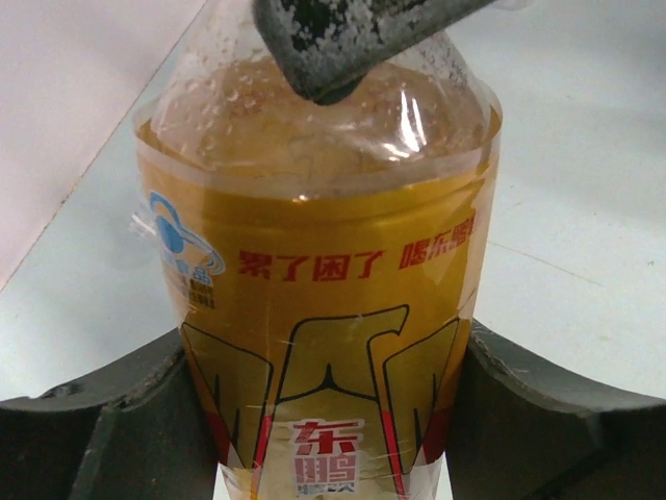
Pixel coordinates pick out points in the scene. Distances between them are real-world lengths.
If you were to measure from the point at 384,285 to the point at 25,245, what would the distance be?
2.207ft

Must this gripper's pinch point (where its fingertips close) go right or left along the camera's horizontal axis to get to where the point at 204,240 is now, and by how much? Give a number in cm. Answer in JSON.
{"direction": "left", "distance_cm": 1.9}

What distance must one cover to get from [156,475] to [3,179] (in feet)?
2.009

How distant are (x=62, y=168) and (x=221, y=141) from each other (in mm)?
645

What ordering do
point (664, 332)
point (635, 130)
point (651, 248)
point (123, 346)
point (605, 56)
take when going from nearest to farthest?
point (664, 332) → point (651, 248) → point (635, 130) → point (605, 56) → point (123, 346)

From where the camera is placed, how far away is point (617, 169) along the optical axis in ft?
1.136

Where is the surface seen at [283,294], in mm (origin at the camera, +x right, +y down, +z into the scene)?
(-7, 6, 64)

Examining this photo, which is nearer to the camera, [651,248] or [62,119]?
[651,248]

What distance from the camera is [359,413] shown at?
81 millimetres

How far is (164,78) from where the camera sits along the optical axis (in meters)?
0.628

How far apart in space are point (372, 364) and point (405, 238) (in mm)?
24

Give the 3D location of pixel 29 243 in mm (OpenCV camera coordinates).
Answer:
(-402, -9, 599)

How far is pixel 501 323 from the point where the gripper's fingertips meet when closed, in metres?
0.227

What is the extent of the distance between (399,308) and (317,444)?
37 millimetres

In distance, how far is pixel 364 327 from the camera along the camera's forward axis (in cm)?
6.8

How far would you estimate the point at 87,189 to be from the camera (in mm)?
590

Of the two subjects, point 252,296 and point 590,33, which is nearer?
point 252,296

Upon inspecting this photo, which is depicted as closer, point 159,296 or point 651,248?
point 651,248

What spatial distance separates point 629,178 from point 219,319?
373 mm

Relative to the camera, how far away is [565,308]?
321 mm

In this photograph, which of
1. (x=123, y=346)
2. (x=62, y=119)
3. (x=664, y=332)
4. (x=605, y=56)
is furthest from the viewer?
(x=62, y=119)

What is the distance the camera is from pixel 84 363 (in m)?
0.472

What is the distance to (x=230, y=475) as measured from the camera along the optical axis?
0.344 feet

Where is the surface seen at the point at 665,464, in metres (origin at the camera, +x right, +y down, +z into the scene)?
(0.031, 0.020, 0.040)

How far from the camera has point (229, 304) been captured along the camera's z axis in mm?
67

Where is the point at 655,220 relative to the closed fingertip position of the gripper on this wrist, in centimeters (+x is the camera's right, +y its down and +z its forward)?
(23.7, -4.0, 17.2)

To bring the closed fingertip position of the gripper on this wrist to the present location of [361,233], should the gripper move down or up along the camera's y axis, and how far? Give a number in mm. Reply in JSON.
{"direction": "up", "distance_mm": 20}
